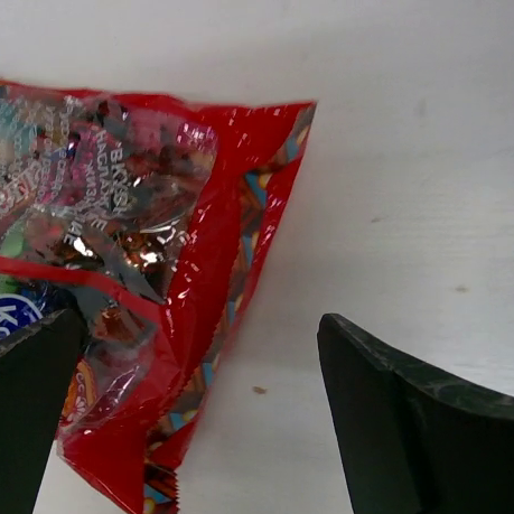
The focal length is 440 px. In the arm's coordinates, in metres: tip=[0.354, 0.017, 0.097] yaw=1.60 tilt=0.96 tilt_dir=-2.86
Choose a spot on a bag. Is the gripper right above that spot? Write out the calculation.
Bag: at (127, 209)
Where the gripper would land: (234, 315)
Error right in the picture ≈ -0.042 m
Error up in the picture ≈ 0.045 m
Picture right, in the arm's axes = (cos(yaw), sin(yaw)) = (cos(1.60), sin(1.60)) = (-0.029, 1.000)
Picture up, in the arm's axes = (-sin(yaw), cos(yaw)) = (-1.000, -0.029)
Move = error right · picture right + error up · picture up = -0.042 · (-0.029, 1.000) + 0.045 · (-1.000, -0.029) = (-0.044, -0.043) m
New position = tip + move = (0.354, 0.017) + (-0.044, -0.043) = (0.310, -0.026) m
Length of the move = √((-0.044)² + (-0.043)²) = 0.062 m
Lined up (within 0.02 m)? 0.062 ≥ 0.02, so no
